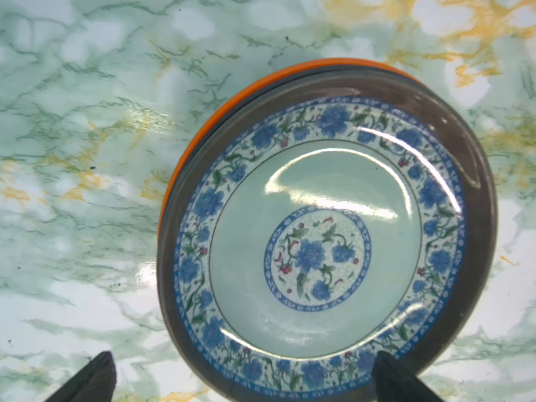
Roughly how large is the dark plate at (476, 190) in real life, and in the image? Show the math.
Real size ≈ 14.8 cm
Opposite edges: (206, 384), (438, 97)
Apparent size = √((438 − 206)² + (384 − 97)²) = 369 px
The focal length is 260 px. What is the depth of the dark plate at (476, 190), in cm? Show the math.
Distance = focal length × real size / apparent size = 260 × 14.8 / 369 = 10.4 cm
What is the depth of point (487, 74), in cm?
13.2
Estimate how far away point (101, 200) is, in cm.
13.9
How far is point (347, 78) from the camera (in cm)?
9.5
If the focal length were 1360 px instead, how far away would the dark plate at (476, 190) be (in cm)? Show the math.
Distance = focal length × real size / apparent size = 1360 × 14.8 / 369 = 54.5 cm
